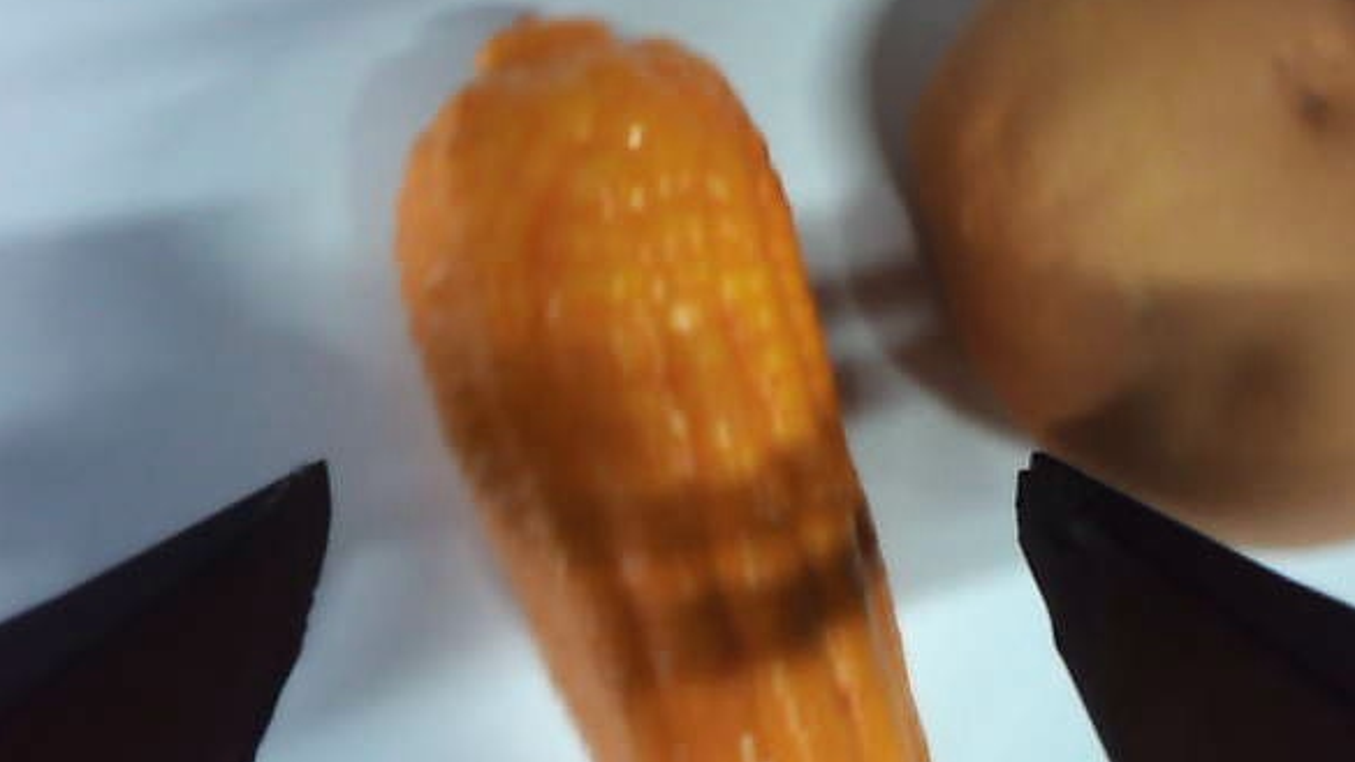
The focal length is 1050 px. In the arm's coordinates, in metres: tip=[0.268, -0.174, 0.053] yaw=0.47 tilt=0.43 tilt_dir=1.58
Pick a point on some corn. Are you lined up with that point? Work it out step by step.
Corn: pixel (605, 290)
Spot straight below the gripper: (677, 494)
Gap right in the picture ≈ -0.011 m
Gap up in the picture ≈ 0.026 m
Picture right, in the arm's axes = (cos(yaw), sin(yaw)) = (cos(0.47), sin(0.47)) = (0.892, 0.453)
Picture up, in the arm's axes = (-sin(yaw), cos(yaw)) = (-0.453, 0.892)
Move = gap right × picture right + gap up × picture up = -0.011 × (0.892, 0.453) + 0.026 × (-0.453, 0.892) = (-0.022, 0.018) m
Goal = tip + move = (0.268, -0.174) + (-0.022, 0.018) = (0.246, -0.156) m
Distance to move = √((-0.022)² + 0.018²) = 0.028 m
Lined up (within 0.02 m)? 0.028 ≥ 0.02, so no
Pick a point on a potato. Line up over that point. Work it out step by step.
Potato: pixel (1156, 140)
Spot straight below the gripper: (677, 494)
Gap right in the picture ≈ 0.053 m
Gap up in the picture ≈ 0.043 m
Picture right, in the arm's axes = (cos(yaw), sin(yaw)) = (cos(0.47), sin(0.47)) = (0.892, 0.453)
Picture up, in the arm's axes = (-sin(yaw), cos(yaw)) = (-0.453, 0.892)
Move = gap right × picture right + gap up × picture up = 0.053 × (0.892, 0.453) + 0.043 × (-0.453, 0.892) = (0.028, 0.062) m
Goal = tip + move = (0.268, -0.174) + (0.028, 0.062) = (0.296, -0.112) m
Distance to move = √(0.028² + 0.062²) = 0.068 m
Already lined up (within 0.02 m)? 0.068 ≥ 0.02, so no
